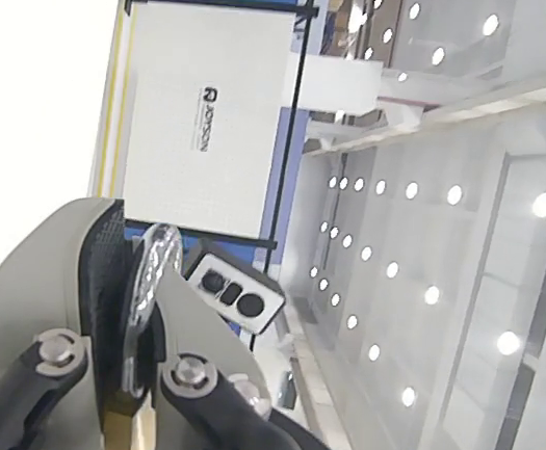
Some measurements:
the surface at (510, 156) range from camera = 5.002 m
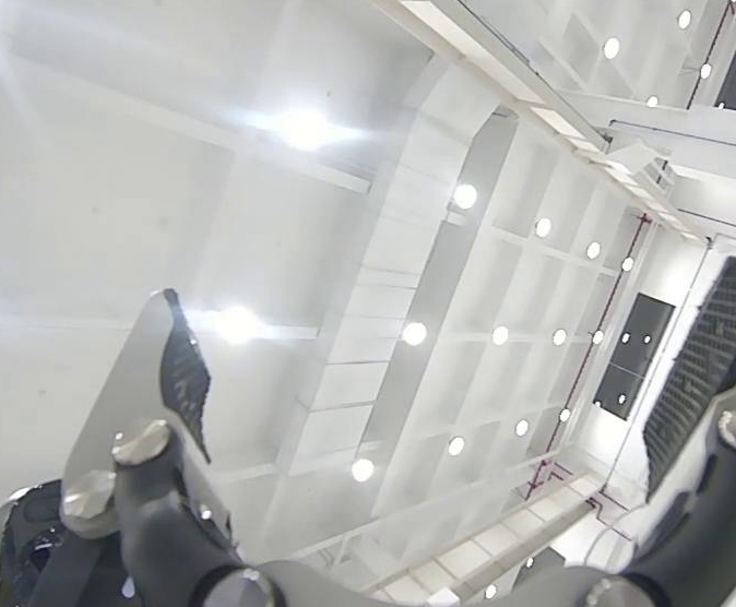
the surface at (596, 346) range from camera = 7.059 m
